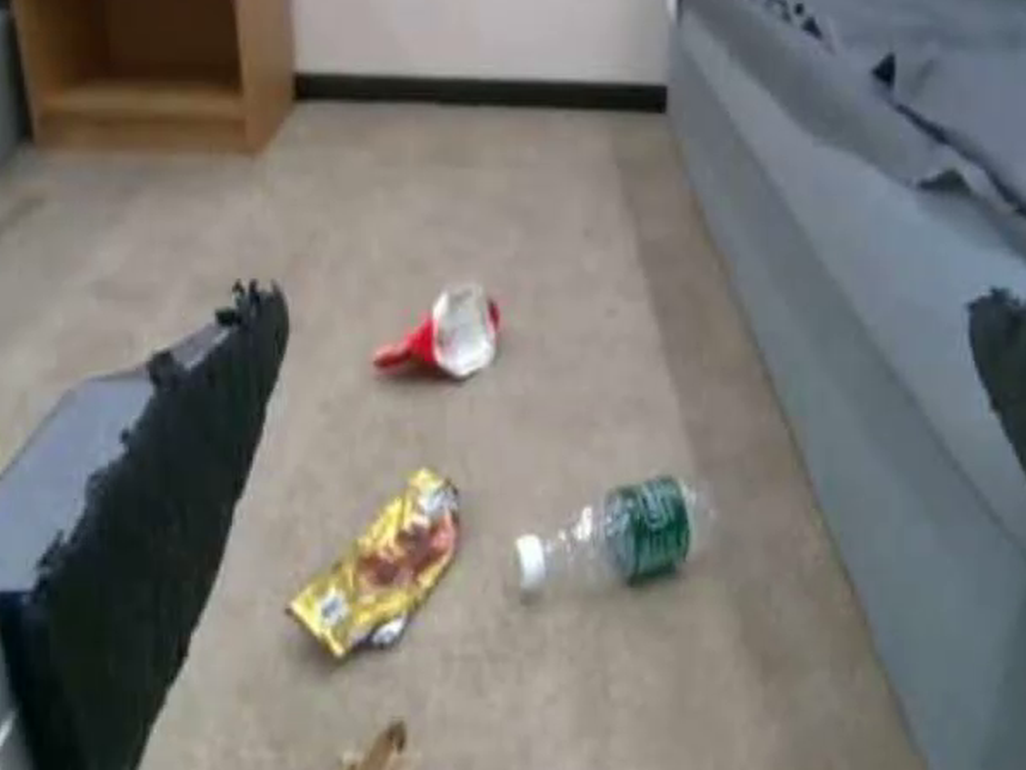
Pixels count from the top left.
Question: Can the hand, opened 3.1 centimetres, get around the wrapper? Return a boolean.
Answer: False

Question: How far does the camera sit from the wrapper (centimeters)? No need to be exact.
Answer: 72

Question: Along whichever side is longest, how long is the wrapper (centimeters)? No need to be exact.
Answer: 17

